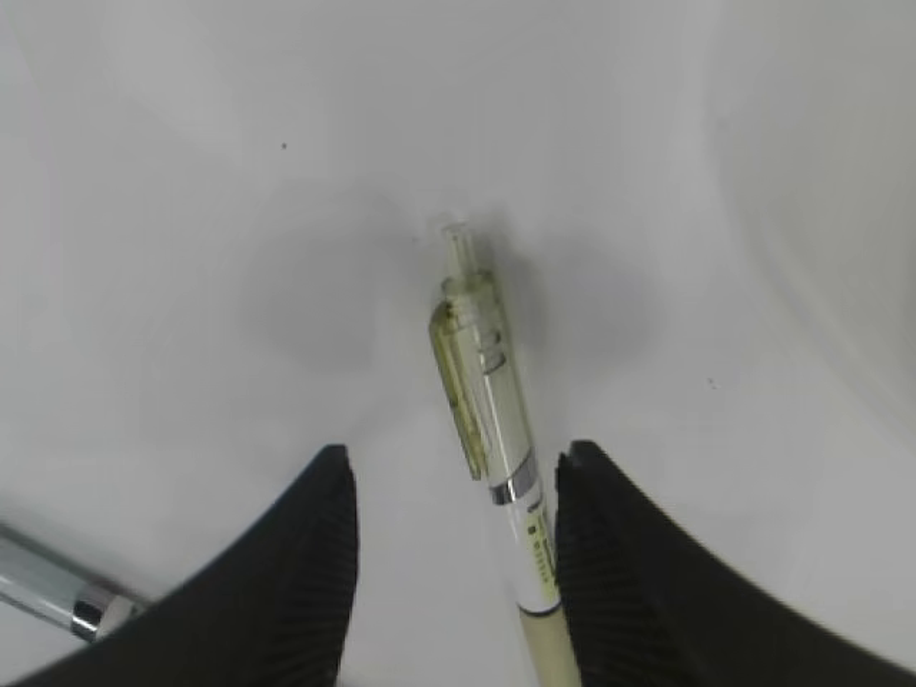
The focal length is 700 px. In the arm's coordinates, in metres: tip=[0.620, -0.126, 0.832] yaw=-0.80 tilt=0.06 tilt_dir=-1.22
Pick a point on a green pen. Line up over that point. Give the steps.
Green pen: at (490, 394)
Going straight down, the gripper lands at: (443, 378)
Gap right in the picture ≈ 0.010 m
Gap up in the picture ≈ -0.003 m
Picture right, in the arm's axes = (cos(yaw), sin(yaw)) = (cos(-0.80), sin(-0.80)) = (0.697, -0.717)
Picture up, in the arm's axes = (-sin(yaw), cos(yaw)) = (0.717, 0.697)
Move = gap right * picture right + gap up * picture up = 0.010 * (0.697, -0.717) + (-0.003) * (0.717, 0.697) = (0.005, -0.009) m
Goal = tip + move = (0.620, -0.126) + (0.005, -0.009) = (0.625, -0.135) m
Distance to move = sqrt(0.005^2 + (-0.009)^2) = 0.010 m
Lined up to begin with (within 0.02 m)? 0.010 < 0.02, so yes
